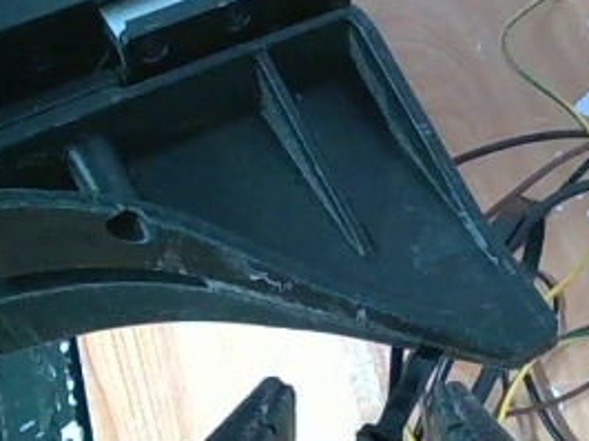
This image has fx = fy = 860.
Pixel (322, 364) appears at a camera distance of 30.3 centimetres.
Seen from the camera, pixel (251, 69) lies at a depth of 17.5 centimetres.
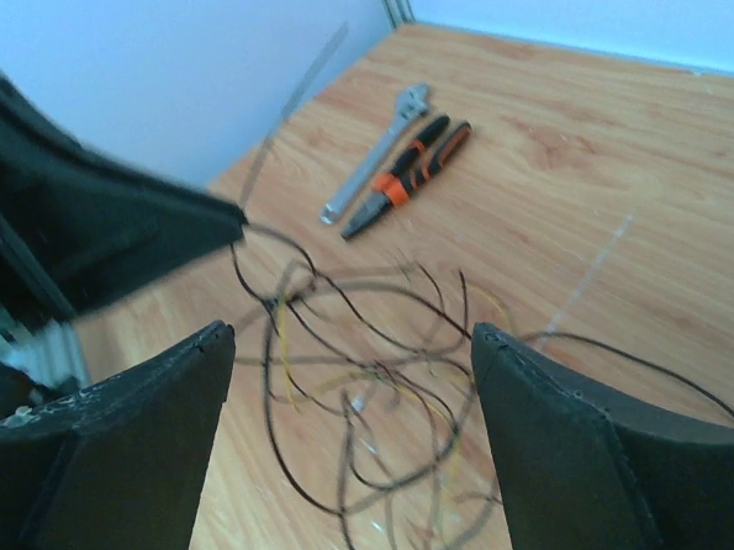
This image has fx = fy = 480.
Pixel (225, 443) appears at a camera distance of 44.6 centimetres.
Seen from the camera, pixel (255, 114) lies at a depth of 78.0 centimetres.
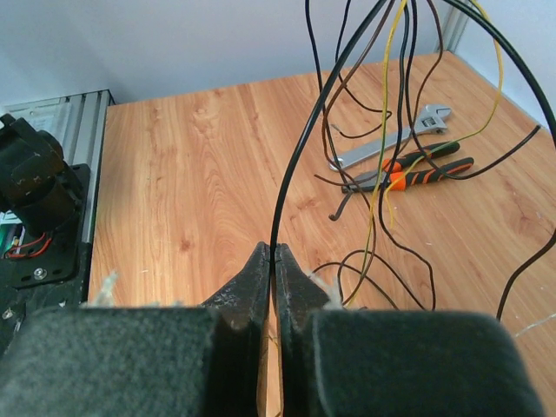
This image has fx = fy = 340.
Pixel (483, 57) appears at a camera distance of 67.6 centimetres.
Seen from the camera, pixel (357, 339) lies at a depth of 3.3 centimetres.
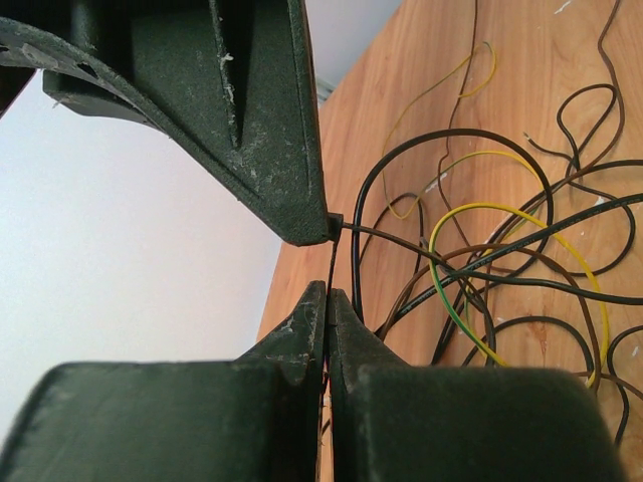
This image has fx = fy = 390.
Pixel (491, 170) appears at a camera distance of 26.4 centimetres.
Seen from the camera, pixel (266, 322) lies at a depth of 62.0 centimetres.
